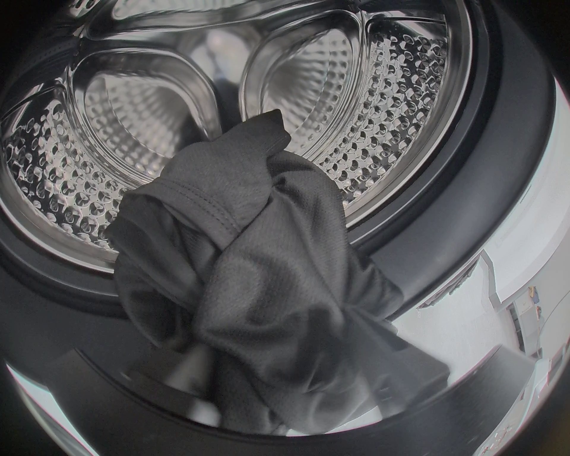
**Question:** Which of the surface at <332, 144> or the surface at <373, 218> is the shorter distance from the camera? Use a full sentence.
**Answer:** From the camera's viewpoint, the closer of the surface at <332, 144> and the surface at <373, 218> is the surface at <373, 218>.

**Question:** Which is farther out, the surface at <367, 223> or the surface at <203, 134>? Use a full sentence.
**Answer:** In this photo, of the surface at <367, 223> and the surface at <203, 134>, the more distant one is the surface at <203, 134>.

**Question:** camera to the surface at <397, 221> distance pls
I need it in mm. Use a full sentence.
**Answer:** In this image, the depth of the surface at <397, 221> is roughly 101 millimeters.

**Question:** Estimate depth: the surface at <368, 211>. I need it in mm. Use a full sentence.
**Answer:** Along the camera's viewing axis, the surface at <368, 211> is 120 millimeters out.

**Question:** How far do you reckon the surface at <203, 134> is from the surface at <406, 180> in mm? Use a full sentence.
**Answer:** The segment joining the surface at <203, 134> and the surface at <406, 180> has a length of 265 millimeters.

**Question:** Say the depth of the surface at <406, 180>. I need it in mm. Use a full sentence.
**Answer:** The surface at <406, 180> sits 103 millimeters from the camera.

